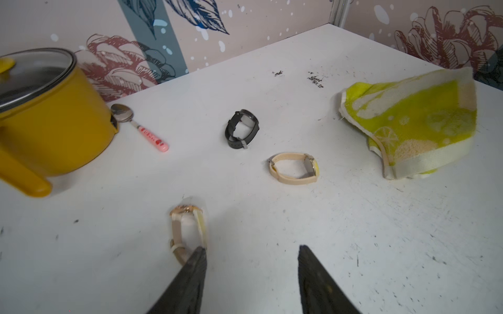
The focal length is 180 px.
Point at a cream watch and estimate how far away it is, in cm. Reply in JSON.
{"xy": [287, 156], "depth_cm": 28.1}
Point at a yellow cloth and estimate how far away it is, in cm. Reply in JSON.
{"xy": [416, 115], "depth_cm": 22.6}
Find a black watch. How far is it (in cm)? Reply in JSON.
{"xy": [240, 144], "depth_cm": 29.6}
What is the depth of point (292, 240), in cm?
21.9
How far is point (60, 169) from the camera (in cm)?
27.8
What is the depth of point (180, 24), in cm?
42.2
